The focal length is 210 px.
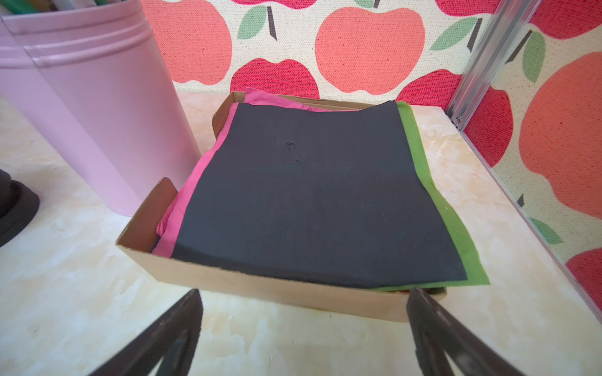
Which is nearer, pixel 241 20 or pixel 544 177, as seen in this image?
pixel 544 177

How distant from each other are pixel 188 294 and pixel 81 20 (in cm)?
15.5

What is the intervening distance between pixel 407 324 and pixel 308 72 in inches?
15.31

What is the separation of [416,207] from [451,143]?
21.2 cm

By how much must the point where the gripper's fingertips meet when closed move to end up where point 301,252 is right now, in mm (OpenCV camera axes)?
(-1, -4, 47)

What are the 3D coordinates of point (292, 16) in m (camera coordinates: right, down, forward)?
(-0.020, -0.253, 0.352)

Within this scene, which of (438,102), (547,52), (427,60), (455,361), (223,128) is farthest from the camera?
(438,102)

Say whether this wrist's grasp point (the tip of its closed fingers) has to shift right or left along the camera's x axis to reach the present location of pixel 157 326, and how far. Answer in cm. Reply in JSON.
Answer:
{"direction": "left", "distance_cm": 5.0}

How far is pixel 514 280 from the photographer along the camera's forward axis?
0.182 m

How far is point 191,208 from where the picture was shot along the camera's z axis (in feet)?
0.550

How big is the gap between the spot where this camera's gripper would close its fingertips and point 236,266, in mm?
64

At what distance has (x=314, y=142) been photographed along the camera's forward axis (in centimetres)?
22.4

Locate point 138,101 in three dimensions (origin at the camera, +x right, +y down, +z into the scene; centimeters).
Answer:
(-12.5, -5.4, 15.8)

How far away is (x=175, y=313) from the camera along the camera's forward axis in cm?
8.1

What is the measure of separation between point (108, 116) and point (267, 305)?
17.3 cm

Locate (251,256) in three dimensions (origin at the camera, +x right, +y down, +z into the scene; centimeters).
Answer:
(-3.5, 4.8, 13.9)

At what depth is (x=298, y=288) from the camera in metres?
0.133

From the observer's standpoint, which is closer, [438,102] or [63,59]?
[63,59]

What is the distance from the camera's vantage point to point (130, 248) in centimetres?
14.4

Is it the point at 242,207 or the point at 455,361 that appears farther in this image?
the point at 242,207

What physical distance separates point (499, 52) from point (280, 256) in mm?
449

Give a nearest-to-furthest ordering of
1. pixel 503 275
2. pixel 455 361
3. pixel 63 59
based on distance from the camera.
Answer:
pixel 455 361, pixel 63 59, pixel 503 275

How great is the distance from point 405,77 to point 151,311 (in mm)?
477

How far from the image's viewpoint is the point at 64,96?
0.431 feet

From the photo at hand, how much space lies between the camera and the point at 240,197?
0.567 feet

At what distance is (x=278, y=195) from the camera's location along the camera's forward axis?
177mm

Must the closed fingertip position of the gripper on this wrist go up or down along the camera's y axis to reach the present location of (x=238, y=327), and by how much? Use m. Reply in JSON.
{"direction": "down", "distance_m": 0.052}
